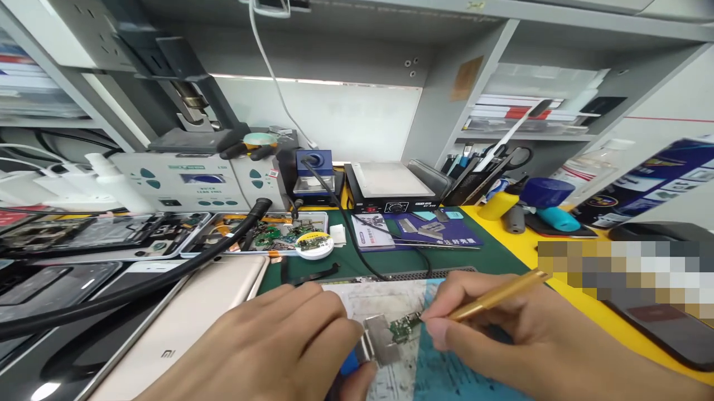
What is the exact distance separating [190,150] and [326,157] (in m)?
0.198

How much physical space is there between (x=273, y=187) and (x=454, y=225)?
0.310 metres

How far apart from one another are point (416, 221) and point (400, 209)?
41mm

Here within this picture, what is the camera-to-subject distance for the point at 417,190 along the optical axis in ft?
1.044

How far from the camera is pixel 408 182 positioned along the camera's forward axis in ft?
1.123

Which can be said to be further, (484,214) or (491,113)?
(484,214)

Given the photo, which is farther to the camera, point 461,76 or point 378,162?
point 378,162

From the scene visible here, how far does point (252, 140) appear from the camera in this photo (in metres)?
0.254

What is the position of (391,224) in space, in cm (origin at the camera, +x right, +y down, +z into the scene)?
(6.2, 5.4, 30.4)

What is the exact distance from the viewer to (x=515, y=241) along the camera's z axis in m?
0.287

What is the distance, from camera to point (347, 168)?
1.407ft

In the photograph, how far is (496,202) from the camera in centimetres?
31.5

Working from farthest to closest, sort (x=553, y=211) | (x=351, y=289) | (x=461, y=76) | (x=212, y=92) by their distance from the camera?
1. (x=553, y=211)
2. (x=461, y=76)
3. (x=212, y=92)
4. (x=351, y=289)

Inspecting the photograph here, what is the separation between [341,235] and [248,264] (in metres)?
0.126

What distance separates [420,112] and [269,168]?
0.380 metres

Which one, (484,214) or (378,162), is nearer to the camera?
(484,214)

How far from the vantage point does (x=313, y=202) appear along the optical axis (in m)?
0.336

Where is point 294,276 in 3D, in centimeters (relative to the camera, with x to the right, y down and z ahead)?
(-7.2, 12.3, 21.8)

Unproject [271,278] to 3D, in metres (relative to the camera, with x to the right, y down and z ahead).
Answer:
(-0.098, 0.124, 0.213)

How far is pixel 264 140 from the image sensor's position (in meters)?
0.257

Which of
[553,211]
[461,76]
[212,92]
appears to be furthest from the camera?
[553,211]

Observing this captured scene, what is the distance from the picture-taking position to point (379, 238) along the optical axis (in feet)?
0.890

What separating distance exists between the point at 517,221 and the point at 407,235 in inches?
7.78
